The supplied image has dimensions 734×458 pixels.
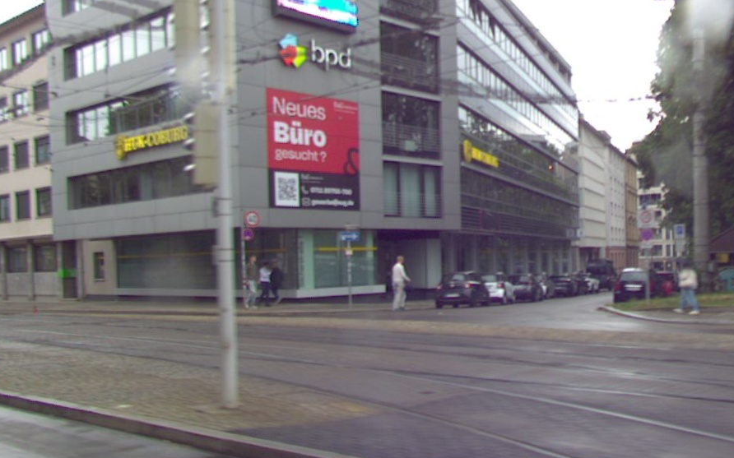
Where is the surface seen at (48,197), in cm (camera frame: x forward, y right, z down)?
(5173, -1809, -169)

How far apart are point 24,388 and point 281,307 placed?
2075cm

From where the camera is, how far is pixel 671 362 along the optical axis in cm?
1315

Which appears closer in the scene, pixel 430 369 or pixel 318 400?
pixel 318 400

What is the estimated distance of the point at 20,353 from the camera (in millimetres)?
19715

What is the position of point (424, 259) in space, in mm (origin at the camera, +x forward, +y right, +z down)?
(40460, 2891, 1441)

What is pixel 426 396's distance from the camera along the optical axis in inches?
401

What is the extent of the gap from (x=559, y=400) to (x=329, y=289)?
1018 inches

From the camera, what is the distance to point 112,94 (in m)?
39.2

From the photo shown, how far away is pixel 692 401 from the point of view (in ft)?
29.0

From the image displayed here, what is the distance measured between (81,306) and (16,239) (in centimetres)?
950

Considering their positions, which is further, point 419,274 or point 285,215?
point 419,274

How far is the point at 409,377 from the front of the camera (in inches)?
480

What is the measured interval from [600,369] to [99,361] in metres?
9.82

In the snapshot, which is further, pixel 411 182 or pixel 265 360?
pixel 411 182

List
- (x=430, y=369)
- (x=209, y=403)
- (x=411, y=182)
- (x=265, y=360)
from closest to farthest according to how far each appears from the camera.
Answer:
(x=209, y=403) < (x=430, y=369) < (x=265, y=360) < (x=411, y=182)

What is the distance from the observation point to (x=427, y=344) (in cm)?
1804

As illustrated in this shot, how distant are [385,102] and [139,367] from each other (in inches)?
929

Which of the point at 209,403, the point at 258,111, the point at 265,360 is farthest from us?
the point at 258,111

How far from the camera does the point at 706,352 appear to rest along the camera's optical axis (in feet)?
47.3

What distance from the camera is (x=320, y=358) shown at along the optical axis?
15.5 meters

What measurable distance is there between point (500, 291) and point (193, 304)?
1407cm

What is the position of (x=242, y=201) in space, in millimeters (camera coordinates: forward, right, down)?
(31876, -4483, -974)
